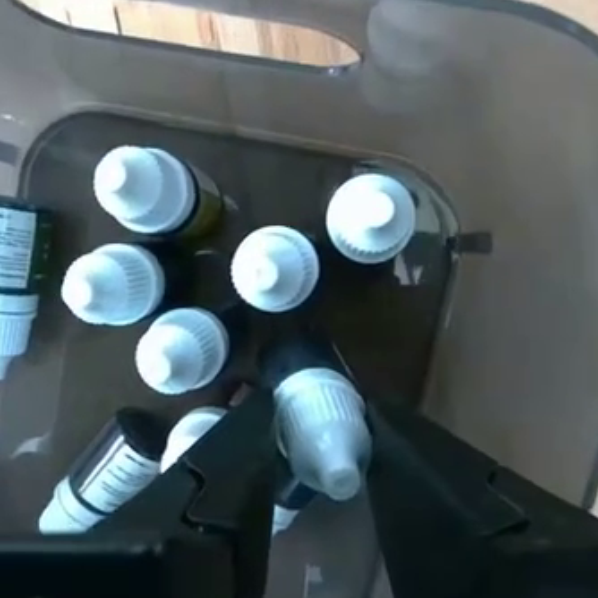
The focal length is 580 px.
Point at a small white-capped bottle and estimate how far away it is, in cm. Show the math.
Pixel: (369, 219)
Edges: (370, 174), (370, 264)
Apparent size = 264 - 174 = 90 px
True size ≈ 1.7 cm
Distance = focal length × true size / apparent size = 580 × 1.7 / 90 = 11.0 cm
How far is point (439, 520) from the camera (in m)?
0.068
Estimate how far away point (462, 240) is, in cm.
14.9
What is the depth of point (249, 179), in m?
0.154
